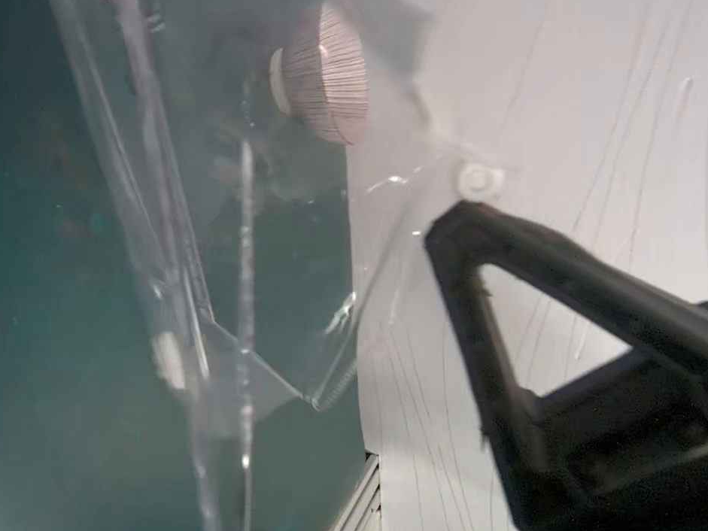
camera range to the spot at (183, 526) = 30.4 cm
greater camera distance (the spot at (58, 162), the spot at (527, 24)) = The spot at (527, 24)
the spot at (671, 254) camera range = 57.1 cm
the spot at (499, 101) observed depth = 59.3 cm
the spot at (459, 4) depth from viewpoint = 58.8 cm
distance from camera to the spot at (537, 52) = 57.7 cm
